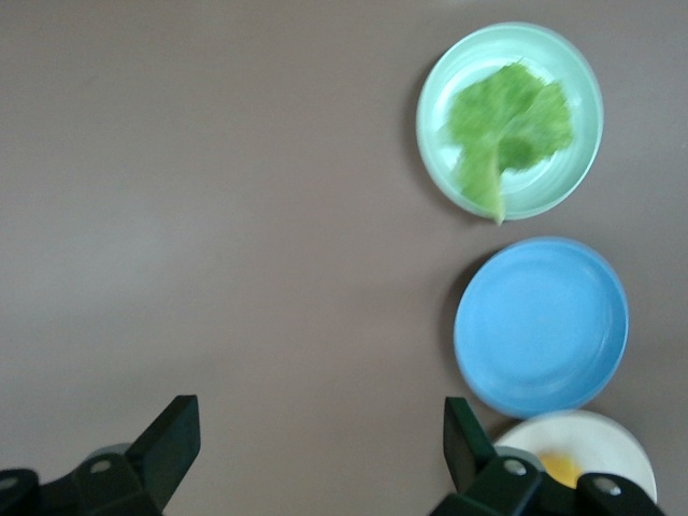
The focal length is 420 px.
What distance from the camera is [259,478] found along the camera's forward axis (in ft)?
1.550

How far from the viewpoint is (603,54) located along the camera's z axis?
45.9cm

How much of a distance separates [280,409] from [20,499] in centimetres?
38.7

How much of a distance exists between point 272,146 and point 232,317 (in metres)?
0.189

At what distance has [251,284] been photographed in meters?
0.452

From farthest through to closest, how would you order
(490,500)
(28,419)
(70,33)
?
1. (28,419)
2. (70,33)
3. (490,500)

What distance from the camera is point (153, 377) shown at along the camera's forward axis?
0.453m

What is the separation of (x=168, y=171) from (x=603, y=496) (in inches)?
17.62

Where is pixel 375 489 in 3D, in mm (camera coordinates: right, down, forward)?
(33, 265, 483)

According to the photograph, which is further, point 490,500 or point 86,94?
point 86,94

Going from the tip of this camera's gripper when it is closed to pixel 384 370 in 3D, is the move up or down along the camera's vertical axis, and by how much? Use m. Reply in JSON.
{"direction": "down", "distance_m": 0.060}

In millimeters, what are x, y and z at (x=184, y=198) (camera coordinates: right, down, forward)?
(-172, -68, 439)

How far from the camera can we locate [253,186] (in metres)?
0.444

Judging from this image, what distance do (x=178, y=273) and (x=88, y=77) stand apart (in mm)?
220

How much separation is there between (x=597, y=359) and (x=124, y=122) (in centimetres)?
58.1

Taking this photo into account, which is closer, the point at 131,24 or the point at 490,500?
the point at 490,500

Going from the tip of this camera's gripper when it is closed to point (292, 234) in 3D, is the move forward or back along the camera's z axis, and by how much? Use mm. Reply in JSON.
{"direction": "forward", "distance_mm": 287}

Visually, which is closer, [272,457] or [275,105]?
[275,105]

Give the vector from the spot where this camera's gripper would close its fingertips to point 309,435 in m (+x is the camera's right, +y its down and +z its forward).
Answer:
(-0.033, 0.135, 0.308)

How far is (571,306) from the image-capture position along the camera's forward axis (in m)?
0.472

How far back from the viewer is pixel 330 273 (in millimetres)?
458

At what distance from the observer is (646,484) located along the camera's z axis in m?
0.493

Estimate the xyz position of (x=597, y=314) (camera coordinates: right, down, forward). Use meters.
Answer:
(0.287, 0.059, 0.475)

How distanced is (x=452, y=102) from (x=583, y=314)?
0.922ft

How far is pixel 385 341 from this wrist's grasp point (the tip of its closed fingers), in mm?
311

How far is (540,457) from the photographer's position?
48.3 cm

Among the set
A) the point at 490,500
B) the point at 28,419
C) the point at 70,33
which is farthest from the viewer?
the point at 28,419
